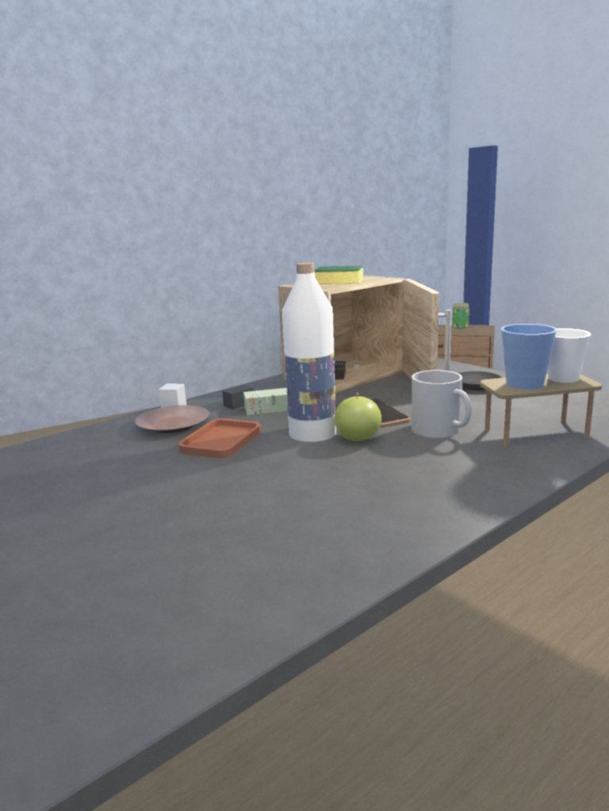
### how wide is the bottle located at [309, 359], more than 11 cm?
No.

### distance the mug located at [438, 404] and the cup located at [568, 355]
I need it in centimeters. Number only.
23.0

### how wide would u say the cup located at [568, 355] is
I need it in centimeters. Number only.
5.4

